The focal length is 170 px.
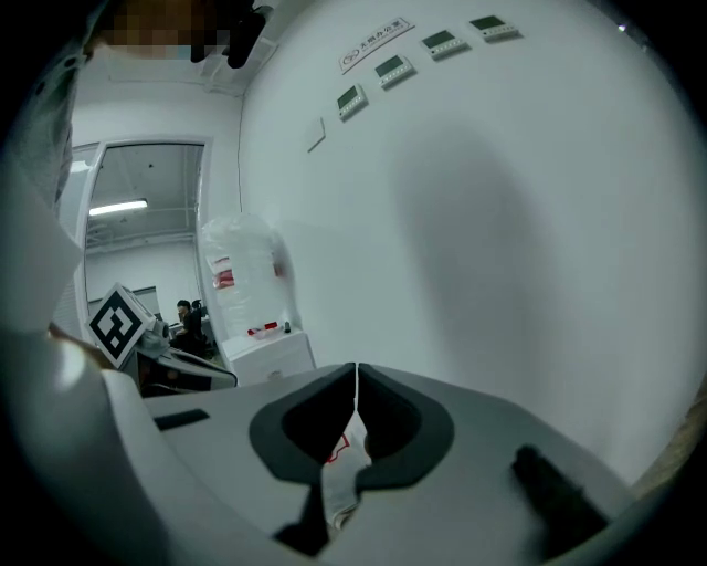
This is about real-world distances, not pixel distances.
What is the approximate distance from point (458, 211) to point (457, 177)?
0.196 ft

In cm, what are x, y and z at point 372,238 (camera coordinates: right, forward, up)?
(3.7, 35.8, 9.6)

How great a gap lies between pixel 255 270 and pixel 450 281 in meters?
0.596

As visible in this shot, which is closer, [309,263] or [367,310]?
[367,310]

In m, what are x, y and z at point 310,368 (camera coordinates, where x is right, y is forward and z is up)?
(-0.181, 0.617, -0.350)

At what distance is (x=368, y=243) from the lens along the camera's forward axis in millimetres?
368

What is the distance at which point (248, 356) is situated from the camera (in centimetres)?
45.3

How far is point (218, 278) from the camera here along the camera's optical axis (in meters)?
0.491

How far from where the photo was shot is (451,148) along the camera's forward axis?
0.718 ft

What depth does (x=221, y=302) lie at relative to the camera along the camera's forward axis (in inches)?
20.11

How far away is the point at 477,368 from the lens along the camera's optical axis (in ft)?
0.823

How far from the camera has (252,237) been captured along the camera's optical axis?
0.537 meters

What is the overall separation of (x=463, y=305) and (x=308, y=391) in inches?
11.11

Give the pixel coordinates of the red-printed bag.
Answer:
(334, 457)

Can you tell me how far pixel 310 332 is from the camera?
1.957ft

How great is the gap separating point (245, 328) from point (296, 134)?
737mm

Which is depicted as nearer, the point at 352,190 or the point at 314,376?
the point at 314,376
